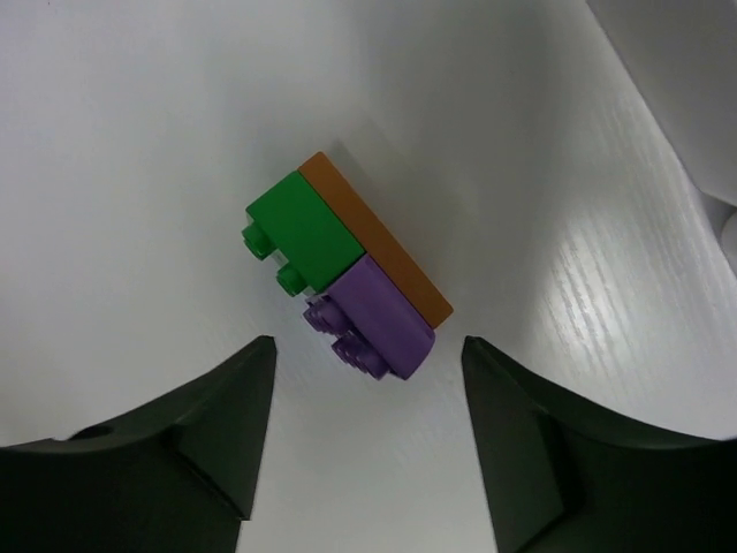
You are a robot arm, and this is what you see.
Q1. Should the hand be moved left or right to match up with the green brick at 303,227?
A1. left

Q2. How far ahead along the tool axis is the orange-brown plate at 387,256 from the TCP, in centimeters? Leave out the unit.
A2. 1

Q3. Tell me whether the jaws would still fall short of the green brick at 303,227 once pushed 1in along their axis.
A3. No

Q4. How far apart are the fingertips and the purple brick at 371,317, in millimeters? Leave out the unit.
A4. 34

